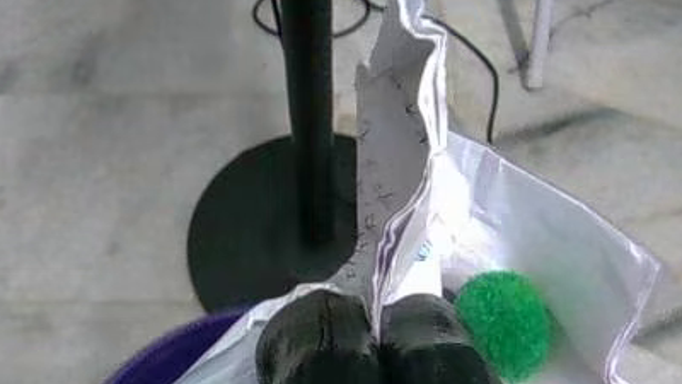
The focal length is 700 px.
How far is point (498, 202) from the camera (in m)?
0.119
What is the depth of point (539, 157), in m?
0.832
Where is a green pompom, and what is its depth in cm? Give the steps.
Location: (502, 308)
Opposite edges: (482, 274), (536, 371)
Apparent span = sqrt((536 - 482)^2 + (371 - 274)^2) = 111 px
Actual span ≈ 1.8 cm
Depth = focal length * actual span / apparent span = 700 * 1.8 / 111 = 11.4 cm
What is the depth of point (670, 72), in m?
0.878
